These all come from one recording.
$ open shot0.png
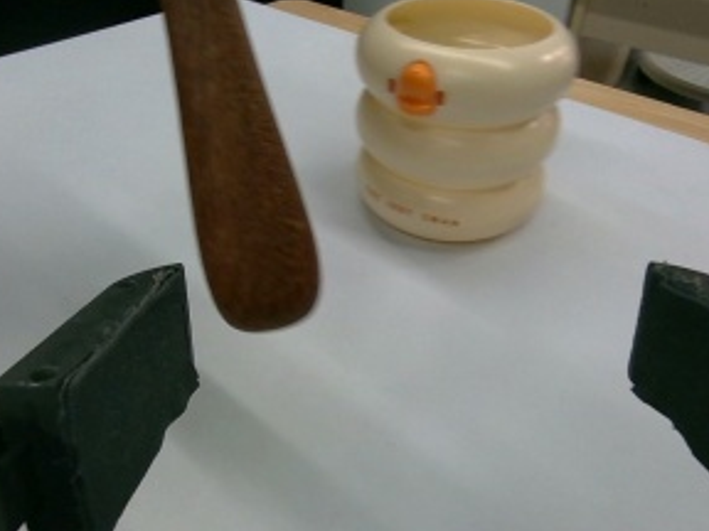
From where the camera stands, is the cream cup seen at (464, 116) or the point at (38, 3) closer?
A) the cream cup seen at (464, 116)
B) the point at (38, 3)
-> A) the cream cup seen at (464, 116)
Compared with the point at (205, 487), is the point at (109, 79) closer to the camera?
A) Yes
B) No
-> B) No
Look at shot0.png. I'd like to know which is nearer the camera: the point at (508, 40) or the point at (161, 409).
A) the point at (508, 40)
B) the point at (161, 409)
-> B) the point at (161, 409)
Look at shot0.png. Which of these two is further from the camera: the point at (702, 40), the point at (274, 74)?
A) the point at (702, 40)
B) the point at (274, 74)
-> A) the point at (702, 40)
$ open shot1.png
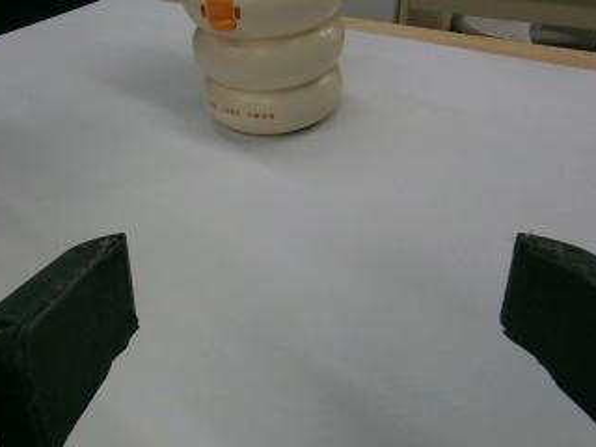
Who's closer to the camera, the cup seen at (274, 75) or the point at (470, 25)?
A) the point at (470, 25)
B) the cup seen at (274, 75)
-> B) the cup seen at (274, 75)
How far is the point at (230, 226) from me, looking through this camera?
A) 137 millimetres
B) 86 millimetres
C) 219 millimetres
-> C) 219 millimetres
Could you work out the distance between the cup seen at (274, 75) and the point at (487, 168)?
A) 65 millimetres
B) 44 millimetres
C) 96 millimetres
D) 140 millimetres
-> D) 140 millimetres
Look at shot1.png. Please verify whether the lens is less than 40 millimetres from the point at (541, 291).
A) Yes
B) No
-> B) No
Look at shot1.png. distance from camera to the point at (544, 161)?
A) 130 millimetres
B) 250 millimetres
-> B) 250 millimetres
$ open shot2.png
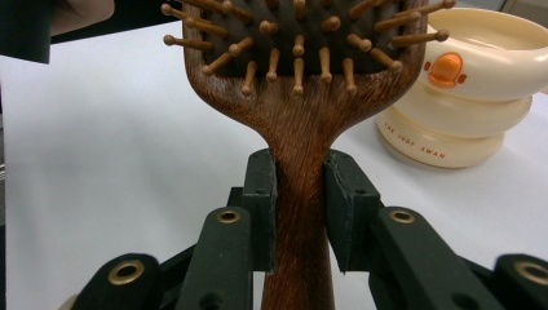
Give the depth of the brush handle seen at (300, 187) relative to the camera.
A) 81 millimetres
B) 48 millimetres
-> A) 81 millimetres
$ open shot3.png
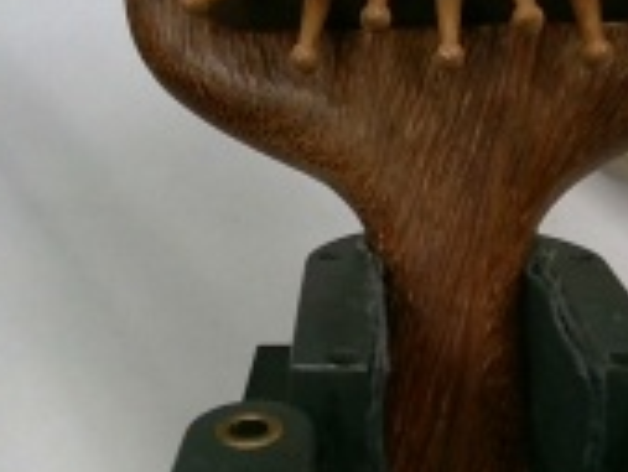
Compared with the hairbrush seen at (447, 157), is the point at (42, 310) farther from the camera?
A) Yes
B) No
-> A) Yes
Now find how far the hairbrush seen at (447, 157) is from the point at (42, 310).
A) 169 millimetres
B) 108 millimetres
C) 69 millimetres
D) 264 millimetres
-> A) 169 millimetres
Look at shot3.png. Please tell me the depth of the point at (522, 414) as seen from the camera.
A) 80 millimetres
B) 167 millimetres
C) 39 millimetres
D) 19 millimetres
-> A) 80 millimetres
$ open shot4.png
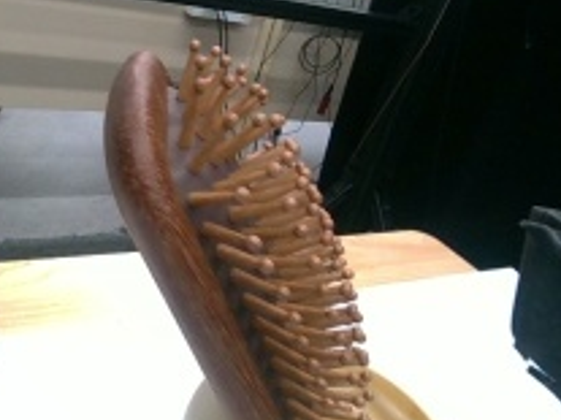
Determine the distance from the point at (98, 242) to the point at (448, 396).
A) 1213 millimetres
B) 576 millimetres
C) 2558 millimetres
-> A) 1213 millimetres
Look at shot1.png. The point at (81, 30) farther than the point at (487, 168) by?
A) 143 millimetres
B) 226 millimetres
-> B) 226 millimetres
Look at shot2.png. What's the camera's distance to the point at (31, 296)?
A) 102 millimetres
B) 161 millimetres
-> B) 161 millimetres
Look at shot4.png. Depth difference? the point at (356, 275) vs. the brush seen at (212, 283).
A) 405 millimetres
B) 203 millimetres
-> A) 405 millimetres
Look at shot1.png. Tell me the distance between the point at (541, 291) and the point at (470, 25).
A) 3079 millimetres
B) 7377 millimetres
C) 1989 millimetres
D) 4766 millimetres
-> C) 1989 millimetres
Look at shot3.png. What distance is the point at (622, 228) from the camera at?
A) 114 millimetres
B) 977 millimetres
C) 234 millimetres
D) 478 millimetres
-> C) 234 millimetres
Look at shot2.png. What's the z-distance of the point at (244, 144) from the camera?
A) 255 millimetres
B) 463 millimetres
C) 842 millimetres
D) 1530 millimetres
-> A) 255 millimetres
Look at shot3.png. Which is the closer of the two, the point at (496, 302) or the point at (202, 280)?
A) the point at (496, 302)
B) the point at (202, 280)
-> A) the point at (496, 302)
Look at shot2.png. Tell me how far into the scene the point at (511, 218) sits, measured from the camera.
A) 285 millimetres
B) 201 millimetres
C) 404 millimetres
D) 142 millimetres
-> B) 201 millimetres
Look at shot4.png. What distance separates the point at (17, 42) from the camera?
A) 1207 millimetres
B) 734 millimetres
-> A) 1207 millimetres
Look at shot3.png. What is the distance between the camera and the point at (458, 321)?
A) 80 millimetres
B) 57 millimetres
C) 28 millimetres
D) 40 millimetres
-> A) 80 millimetres
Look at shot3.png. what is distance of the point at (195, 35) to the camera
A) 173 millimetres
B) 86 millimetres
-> B) 86 millimetres
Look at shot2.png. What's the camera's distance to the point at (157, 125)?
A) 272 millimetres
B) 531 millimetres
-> A) 272 millimetres
